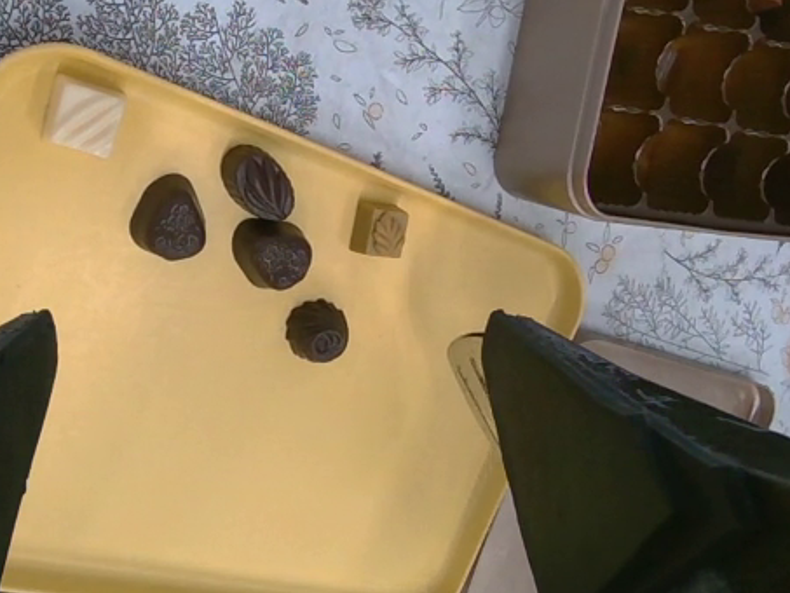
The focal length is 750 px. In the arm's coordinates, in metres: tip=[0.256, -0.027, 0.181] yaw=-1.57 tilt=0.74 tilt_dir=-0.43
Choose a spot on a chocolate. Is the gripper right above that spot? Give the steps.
Chocolate: at (164, 217)
Going straight down, the gripper lands at: (128, 203)
Error right in the picture ≈ 0.012 m
Error up in the picture ≈ -0.005 m
Picture right, in the arm's axes = (cos(yaw), sin(yaw)) = (cos(-1.57), sin(-1.57)) = (0.001, -1.000)
Picture up, in the arm's axes = (-sin(yaw), cos(yaw)) = (1.000, 0.001)
Move = error right * picture right + error up * picture up = 0.012 * (0.001, -1.000) + (-0.005) * (1.000, 0.001) = (-0.005, -0.012) m
Goal = tip + move = (0.256, -0.027) + (-0.005, -0.012) = (0.251, -0.039) m
Distance to move = sqrt((-0.005)^2 + (-0.012)^2) = 0.013 m
Lined up (within 0.02 m)? 0.013 < 0.02, so yes
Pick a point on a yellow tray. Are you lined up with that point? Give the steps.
Yellow tray: at (267, 487)
Going straight down, the gripper lands at: (128, 203)
Error right in the picture ≈ 0.061 m
Error up in the picture ≈ -0.142 m
Picture right, in the arm's axes = (cos(yaw), sin(yaw)) = (cos(-1.57), sin(-1.57)) = (0.001, -1.000)
Picture up, in the arm's axes = (-sin(yaw), cos(yaw)) = (1.000, 0.001)
Move = error right * picture right + error up * picture up = 0.061 * (0.001, -1.000) + (-0.142) * (1.000, 0.001) = (-0.142, -0.061) m
Goal = tip + move = (0.256, -0.027) + (-0.142, -0.061) = (0.114, -0.088) m
Distance to move = sqrt((-0.142)^2 + (-0.061)^2) = 0.155 m
Lined up (within 0.02 m)? 0.155 >= 0.02, so no
